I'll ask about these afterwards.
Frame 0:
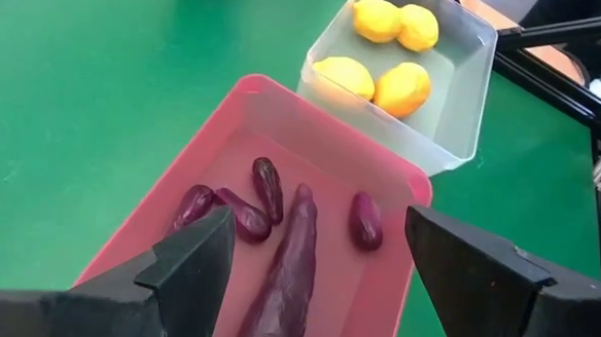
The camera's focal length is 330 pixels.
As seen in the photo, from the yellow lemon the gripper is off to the left.
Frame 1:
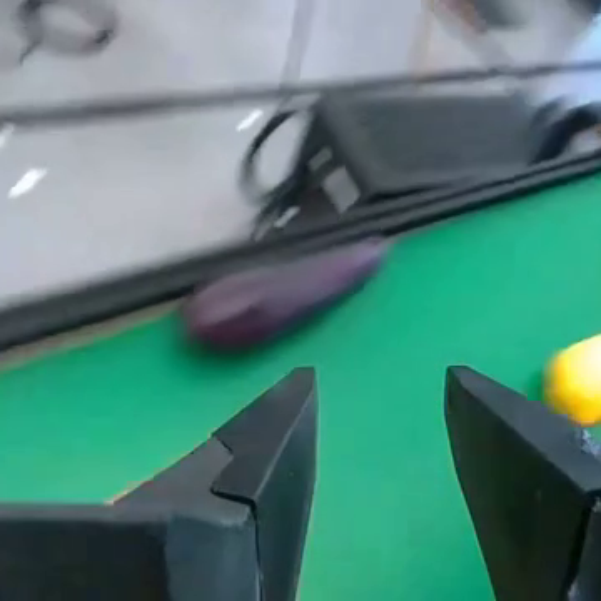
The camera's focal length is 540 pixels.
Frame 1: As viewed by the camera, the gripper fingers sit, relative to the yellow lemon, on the left.
